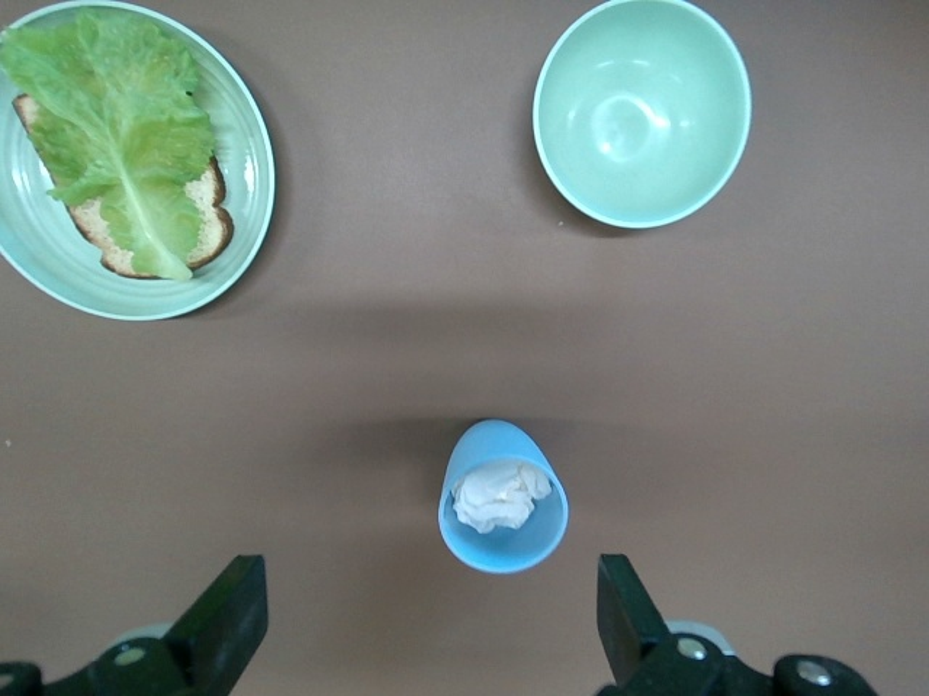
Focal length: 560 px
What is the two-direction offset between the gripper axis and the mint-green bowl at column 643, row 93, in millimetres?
Right: 127 mm, then up: 218 mm.
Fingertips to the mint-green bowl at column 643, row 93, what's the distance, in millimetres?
341 mm.
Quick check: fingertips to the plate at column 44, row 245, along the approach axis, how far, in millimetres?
228 mm.
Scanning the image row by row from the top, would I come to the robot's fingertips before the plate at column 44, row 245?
No.
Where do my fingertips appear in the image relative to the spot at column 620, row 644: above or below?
Above.
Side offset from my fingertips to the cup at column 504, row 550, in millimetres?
Right: 33 mm.
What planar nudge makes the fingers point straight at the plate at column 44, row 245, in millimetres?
Left: 281 mm, then up: 117 mm.
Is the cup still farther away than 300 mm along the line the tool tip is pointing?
No.
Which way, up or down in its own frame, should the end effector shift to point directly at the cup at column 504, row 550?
Down.
